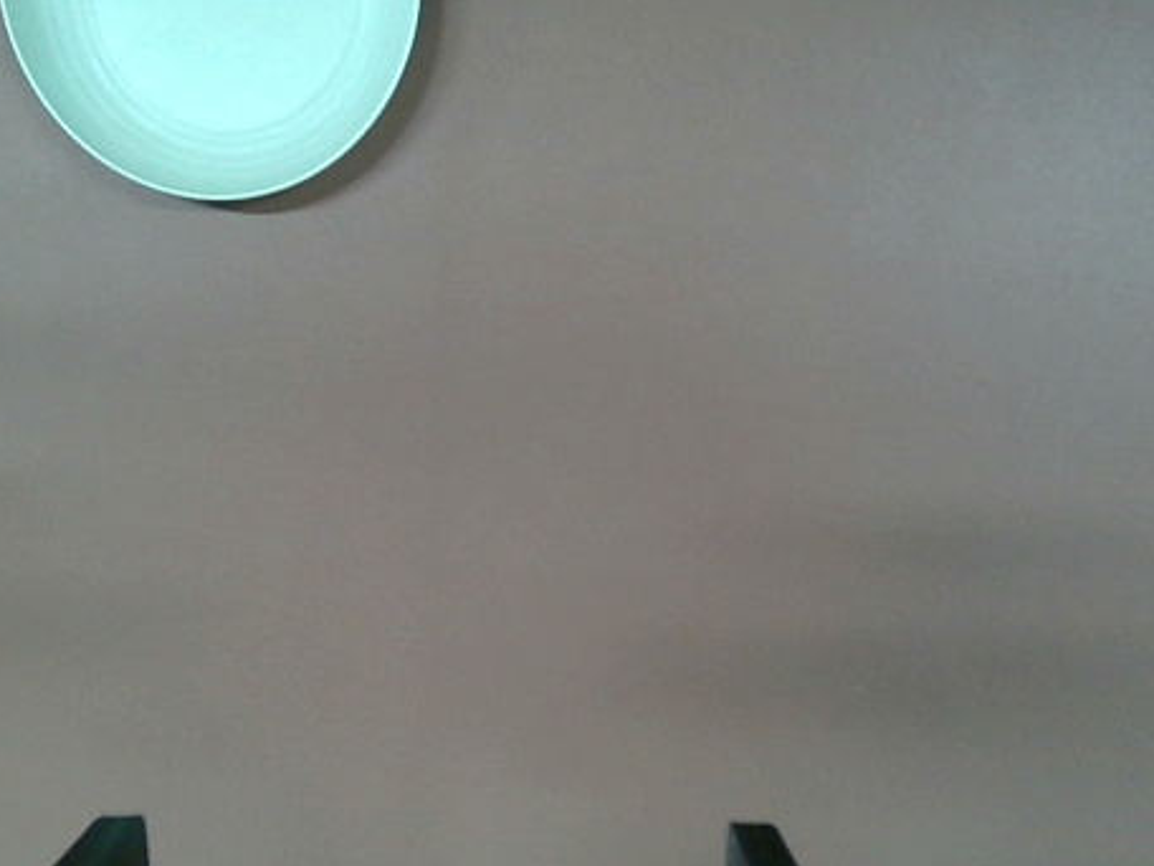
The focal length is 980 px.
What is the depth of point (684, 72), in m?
0.531
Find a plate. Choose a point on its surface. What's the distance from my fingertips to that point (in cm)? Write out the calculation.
Where the fingertips would meet: at (448, 844), depth ≈ 16.4 cm
Plate: at (211, 26), depth ≈ 53.6 cm
Forward = object depth - fingertip depth = 53.6 - 16.4 = 37.2 cm
Right of the fingertips ≈ -15.5 cm
Down from the fingertips ≈ -31.4 cm
Straight-line distance = √(forward² + right² + down²) = √(37.2² + (-15.5)² + (-31.4)²) = 51.1 cm
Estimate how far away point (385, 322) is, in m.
0.568
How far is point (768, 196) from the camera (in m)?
0.542
